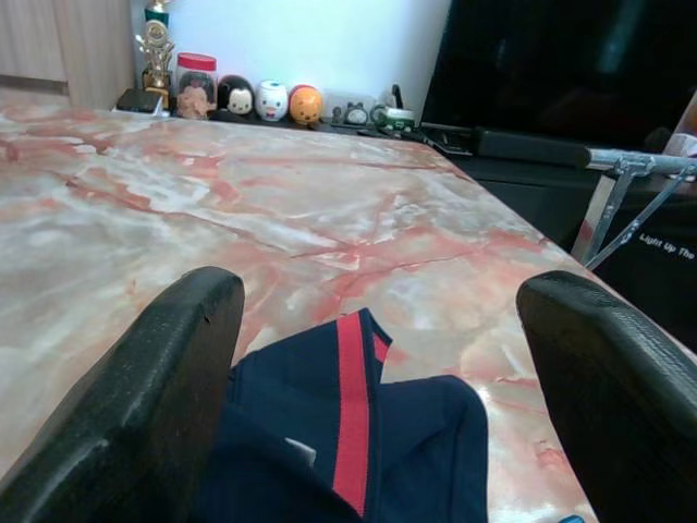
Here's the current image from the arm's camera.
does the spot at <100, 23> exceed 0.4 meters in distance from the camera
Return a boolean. True
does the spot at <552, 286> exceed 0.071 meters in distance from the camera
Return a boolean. True
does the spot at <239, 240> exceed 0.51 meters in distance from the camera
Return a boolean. False
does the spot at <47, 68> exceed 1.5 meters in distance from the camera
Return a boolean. False
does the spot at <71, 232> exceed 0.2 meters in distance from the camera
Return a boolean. True
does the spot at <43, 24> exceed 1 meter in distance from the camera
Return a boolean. False
